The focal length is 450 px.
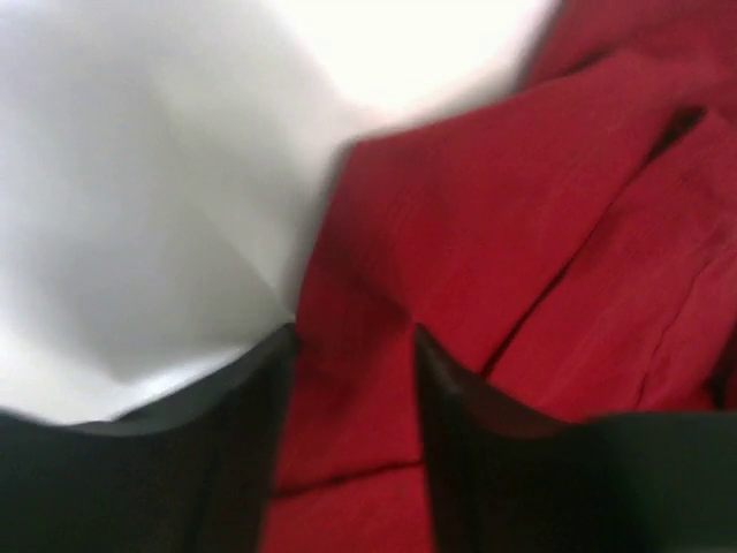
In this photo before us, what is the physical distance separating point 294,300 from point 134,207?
0.054m

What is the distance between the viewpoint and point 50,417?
4.76 inches

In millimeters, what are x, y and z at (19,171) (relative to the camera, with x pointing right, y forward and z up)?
(-76, 98, 24)

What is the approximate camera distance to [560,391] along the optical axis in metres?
0.243

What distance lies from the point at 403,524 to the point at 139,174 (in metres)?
0.191

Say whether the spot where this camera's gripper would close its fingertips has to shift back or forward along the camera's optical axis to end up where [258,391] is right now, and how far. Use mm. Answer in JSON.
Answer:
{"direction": "back", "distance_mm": 46}

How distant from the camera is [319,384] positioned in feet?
0.533

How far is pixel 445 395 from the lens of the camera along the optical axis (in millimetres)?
88

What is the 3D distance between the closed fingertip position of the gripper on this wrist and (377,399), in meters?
0.040

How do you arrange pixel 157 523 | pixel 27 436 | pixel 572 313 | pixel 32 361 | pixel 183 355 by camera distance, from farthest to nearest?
pixel 572 313
pixel 183 355
pixel 32 361
pixel 157 523
pixel 27 436

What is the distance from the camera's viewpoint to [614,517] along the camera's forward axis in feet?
0.111

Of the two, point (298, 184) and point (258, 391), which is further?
point (298, 184)

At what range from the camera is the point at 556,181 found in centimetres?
17.6

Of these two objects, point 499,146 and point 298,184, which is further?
point 499,146

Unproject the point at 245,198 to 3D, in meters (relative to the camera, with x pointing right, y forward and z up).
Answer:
(-0.034, 0.126, 0.023)

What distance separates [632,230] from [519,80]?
10.7cm

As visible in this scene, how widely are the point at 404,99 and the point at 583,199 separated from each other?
0.097m

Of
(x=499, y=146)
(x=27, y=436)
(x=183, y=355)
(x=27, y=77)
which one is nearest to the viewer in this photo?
(x=27, y=436)

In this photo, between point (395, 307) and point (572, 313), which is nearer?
point (395, 307)

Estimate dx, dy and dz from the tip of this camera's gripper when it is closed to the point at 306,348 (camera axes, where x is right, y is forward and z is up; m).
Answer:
(-0.015, 0.004, -0.006)

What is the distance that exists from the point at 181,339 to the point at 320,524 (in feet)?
0.360

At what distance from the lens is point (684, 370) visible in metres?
0.316

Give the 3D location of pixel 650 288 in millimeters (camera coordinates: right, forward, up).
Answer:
(155, 247, -4)

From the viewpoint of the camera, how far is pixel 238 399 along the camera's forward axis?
0.089m

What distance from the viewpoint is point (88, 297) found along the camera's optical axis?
11.5 cm

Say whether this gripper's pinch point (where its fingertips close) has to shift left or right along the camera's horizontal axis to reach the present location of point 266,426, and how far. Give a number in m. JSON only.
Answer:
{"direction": "left", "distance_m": 0.019}

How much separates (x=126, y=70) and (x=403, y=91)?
2.99 inches
